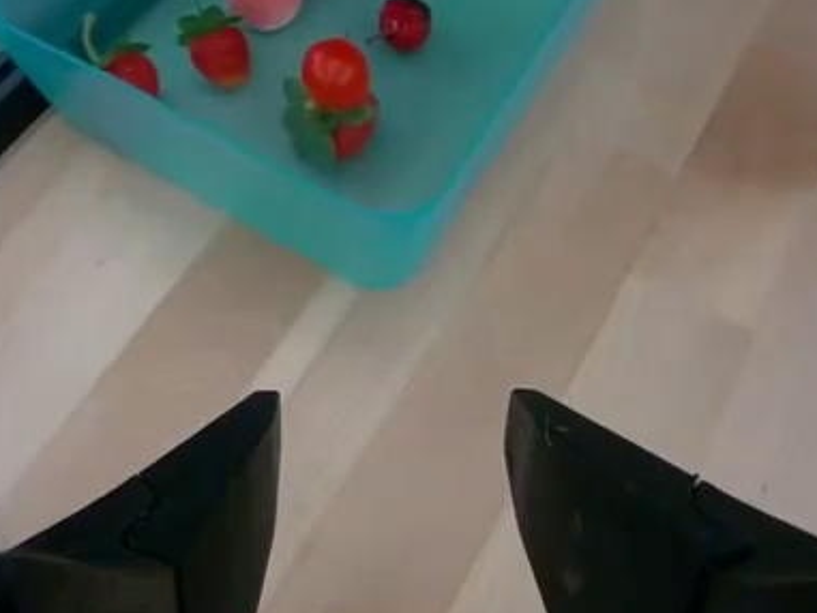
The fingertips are 5 in off the table.
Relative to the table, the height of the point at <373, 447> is 0 in.
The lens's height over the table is 9 in.
